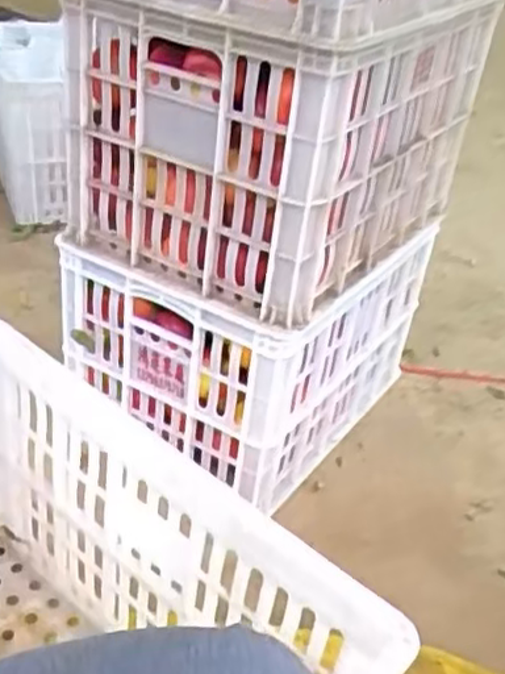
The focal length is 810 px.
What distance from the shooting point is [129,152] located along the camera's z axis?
931 mm

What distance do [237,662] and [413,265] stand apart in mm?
980

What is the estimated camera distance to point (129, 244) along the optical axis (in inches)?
38.52

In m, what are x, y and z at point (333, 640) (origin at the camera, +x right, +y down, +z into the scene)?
(0.060, 0.223, 0.584)

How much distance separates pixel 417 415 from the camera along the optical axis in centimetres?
131.4

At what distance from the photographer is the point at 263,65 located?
2.611 feet

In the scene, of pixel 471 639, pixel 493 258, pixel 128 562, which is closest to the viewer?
pixel 128 562

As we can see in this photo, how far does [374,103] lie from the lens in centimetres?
87.1

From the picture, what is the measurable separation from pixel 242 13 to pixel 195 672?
664mm

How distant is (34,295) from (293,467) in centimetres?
64.6

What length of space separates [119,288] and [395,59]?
407 millimetres

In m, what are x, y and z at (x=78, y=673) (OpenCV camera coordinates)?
(-0.072, 0.139, 0.325)

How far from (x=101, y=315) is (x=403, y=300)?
1.556 ft

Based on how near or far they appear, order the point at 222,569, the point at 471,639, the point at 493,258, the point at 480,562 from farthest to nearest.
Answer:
the point at 493,258 > the point at 480,562 > the point at 471,639 > the point at 222,569

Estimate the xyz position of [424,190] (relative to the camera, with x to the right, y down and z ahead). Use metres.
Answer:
(0.233, -0.198, 1.142)

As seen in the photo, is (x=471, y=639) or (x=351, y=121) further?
(x=471, y=639)

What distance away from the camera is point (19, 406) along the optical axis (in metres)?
0.803

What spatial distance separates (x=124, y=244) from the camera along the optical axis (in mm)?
984

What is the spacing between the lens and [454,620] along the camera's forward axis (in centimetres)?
97.4

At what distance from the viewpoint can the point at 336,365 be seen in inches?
43.70

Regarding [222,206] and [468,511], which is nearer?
[222,206]

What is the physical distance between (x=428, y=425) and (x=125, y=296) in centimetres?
54.7
